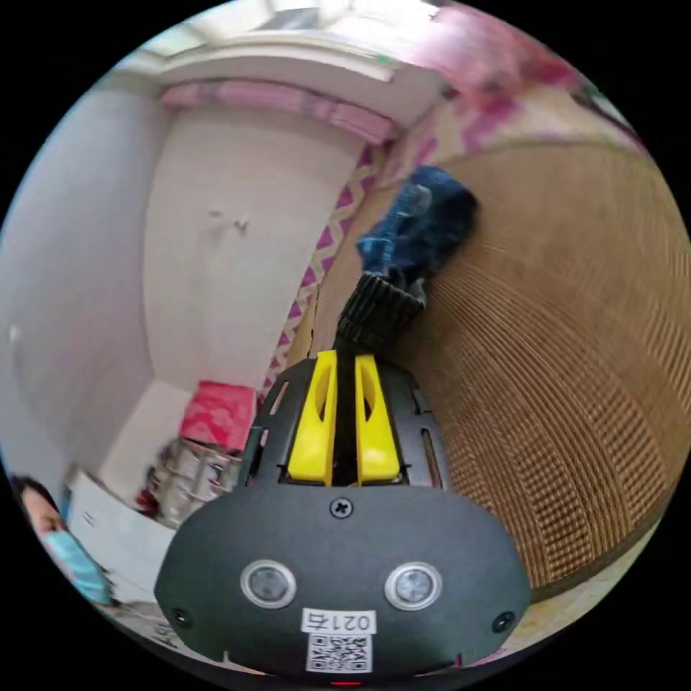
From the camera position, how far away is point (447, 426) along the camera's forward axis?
0.343 metres

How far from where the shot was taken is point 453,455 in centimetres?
33.0
